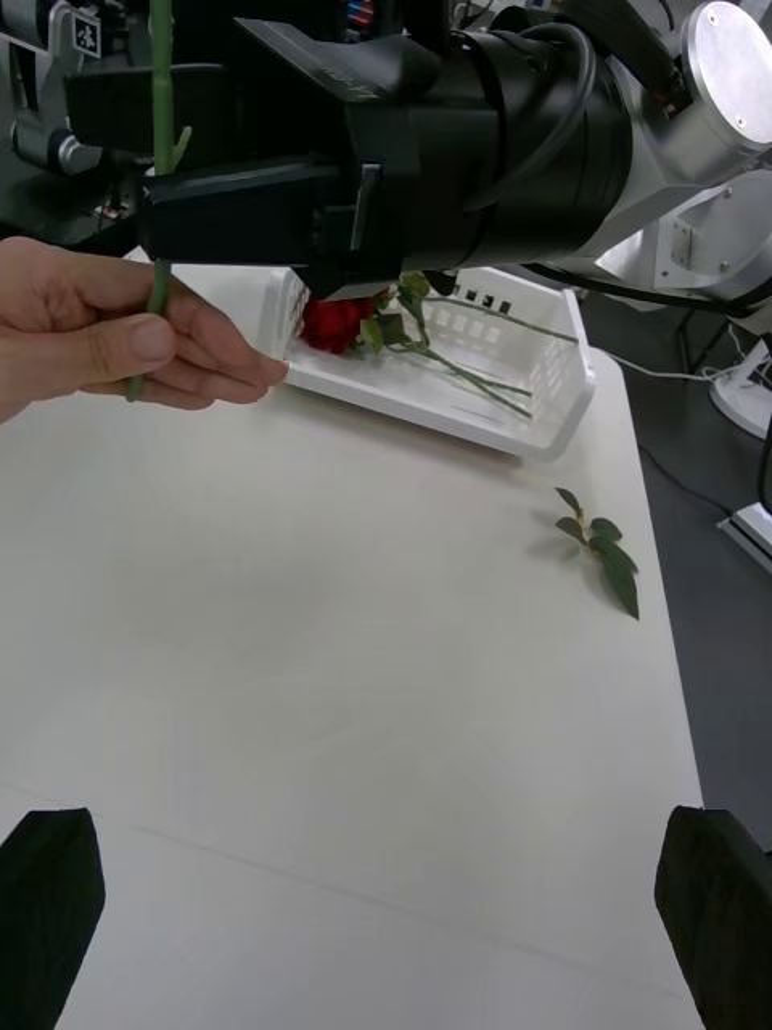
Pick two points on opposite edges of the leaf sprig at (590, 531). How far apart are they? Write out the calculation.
True size: about 13.9 cm
Endpoints: (557, 490), (635, 586)
Size in pixels = sqrt((635 - 557)^2 + (586 - 490)^2) = 124 px
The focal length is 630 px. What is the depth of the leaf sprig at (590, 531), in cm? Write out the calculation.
Distance from the camera = focal length * true size / size in pixels = 630 * 13.9 / 124 = 70.6 cm
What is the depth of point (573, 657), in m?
0.561
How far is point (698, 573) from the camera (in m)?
1.974
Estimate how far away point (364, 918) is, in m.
0.375
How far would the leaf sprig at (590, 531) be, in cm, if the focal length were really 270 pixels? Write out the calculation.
Distance from the camera = focal length * true size / size in pixels = 270 * 13.9 / 124 = 30.3 cm
